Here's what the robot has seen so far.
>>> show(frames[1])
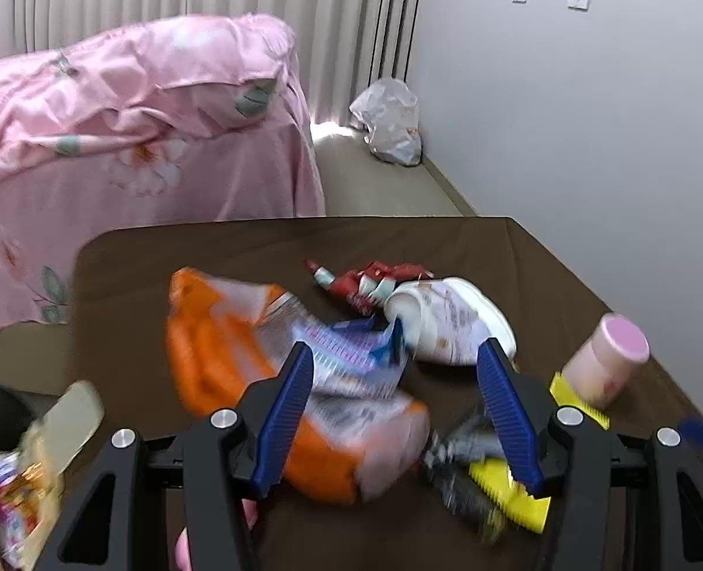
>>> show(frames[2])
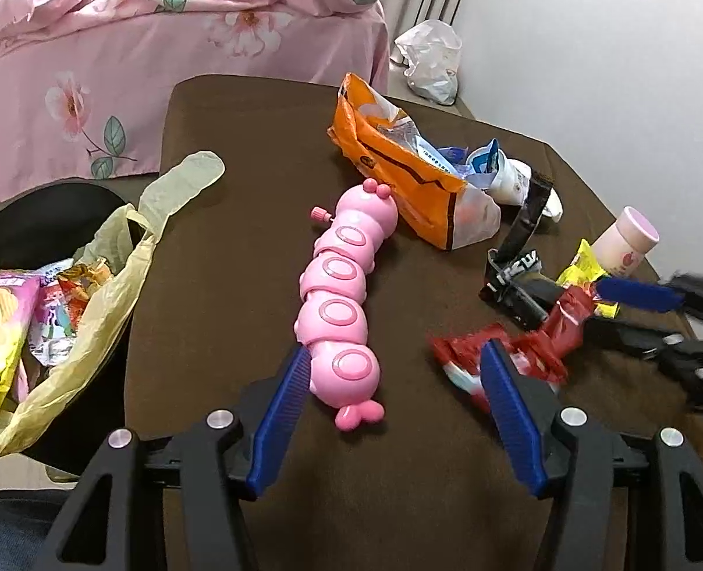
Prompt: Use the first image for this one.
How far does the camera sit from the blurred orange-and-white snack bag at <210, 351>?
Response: 16.1 centimeters

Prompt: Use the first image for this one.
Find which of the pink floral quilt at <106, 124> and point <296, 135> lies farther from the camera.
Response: point <296, 135>

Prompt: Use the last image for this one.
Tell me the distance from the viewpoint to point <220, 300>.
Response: 16.8 centimeters

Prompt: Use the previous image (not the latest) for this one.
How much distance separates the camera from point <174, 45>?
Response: 28.7 centimeters

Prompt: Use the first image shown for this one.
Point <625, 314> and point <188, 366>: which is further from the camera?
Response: point <625, 314>

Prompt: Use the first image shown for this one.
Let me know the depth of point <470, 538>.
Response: 15.7 centimeters

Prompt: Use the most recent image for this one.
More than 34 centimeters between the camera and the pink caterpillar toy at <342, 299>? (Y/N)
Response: N

